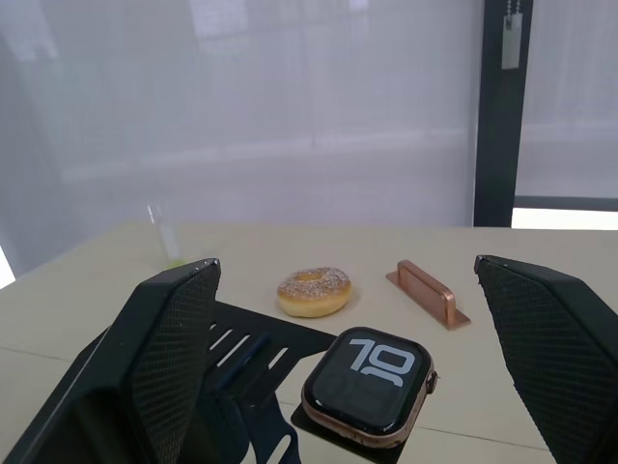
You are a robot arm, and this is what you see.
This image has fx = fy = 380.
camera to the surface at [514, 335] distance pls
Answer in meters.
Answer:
0.087 m
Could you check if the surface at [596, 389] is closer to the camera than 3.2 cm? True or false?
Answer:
false
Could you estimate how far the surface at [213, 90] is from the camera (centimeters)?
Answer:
87.3 cm
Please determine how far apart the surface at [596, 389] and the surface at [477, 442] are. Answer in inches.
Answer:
10.9 in
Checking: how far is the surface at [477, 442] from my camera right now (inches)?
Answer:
11.4 in
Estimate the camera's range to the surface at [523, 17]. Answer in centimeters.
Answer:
61.3 cm
